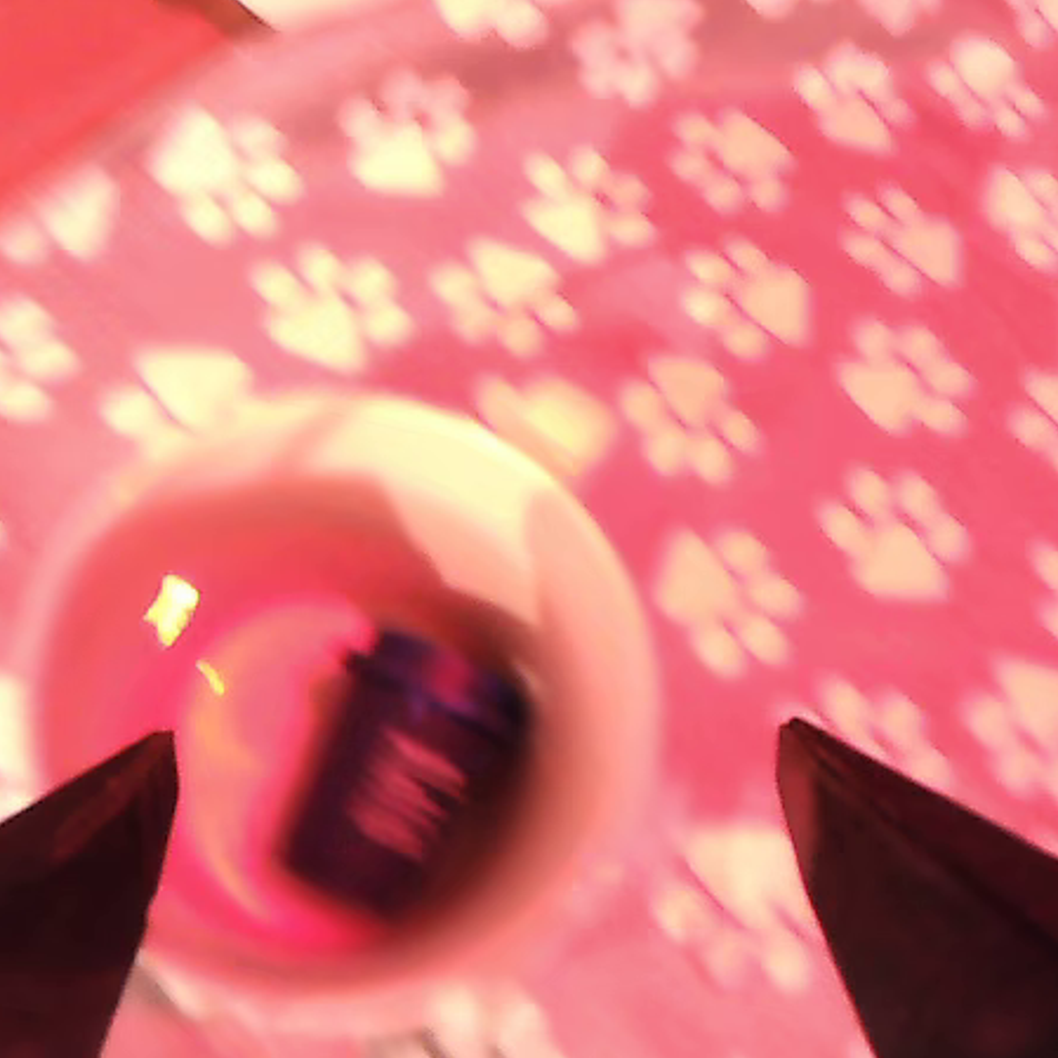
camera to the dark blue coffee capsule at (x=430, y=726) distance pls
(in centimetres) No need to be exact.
18 cm.
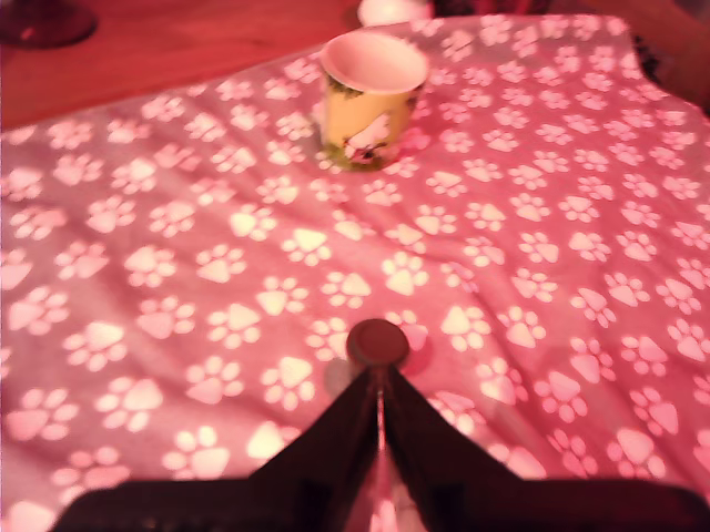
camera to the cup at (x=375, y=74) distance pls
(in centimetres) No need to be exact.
43 cm.
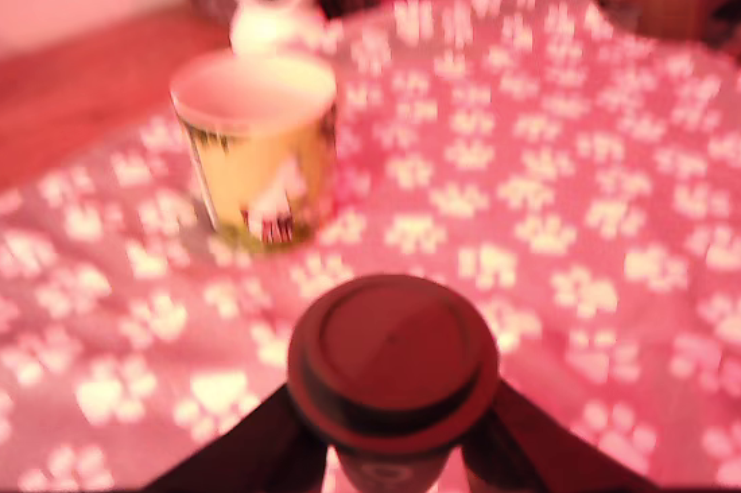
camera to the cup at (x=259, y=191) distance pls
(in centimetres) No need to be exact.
30 cm.
